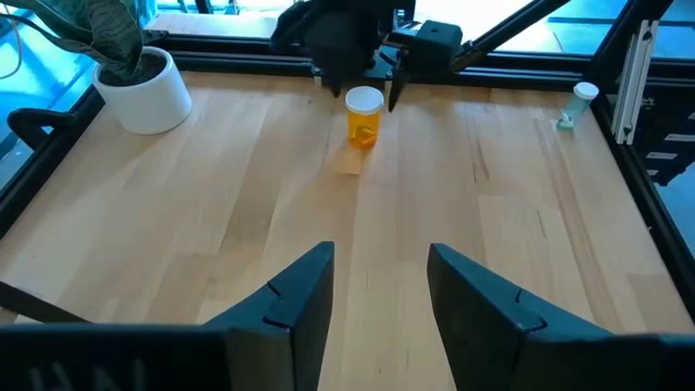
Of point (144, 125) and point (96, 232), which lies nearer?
point (96, 232)

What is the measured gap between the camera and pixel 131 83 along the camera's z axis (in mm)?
449

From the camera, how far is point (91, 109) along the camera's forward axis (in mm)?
502

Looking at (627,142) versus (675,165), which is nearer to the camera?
(627,142)

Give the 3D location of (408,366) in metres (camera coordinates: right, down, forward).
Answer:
(0.052, 0.148, 0.309)

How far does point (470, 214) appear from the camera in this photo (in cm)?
40.5

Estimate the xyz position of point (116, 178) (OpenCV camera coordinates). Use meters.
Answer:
(-0.294, -0.026, 0.438)

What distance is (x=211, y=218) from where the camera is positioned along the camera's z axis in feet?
1.322

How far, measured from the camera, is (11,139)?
480 millimetres

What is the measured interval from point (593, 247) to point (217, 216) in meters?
0.421

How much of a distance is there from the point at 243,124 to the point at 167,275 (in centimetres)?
23.3

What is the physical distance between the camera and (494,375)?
0.216ft

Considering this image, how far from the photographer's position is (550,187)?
1.408 feet

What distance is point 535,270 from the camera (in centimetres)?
36.3

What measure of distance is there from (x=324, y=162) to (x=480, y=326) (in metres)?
0.395

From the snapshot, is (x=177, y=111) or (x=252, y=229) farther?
(x=177, y=111)

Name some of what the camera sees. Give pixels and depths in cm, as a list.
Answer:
- orange medicine bottle (364, 115): 42.1 cm
- white plant pot (143, 91): 43.7 cm

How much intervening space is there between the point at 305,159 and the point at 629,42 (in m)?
0.459
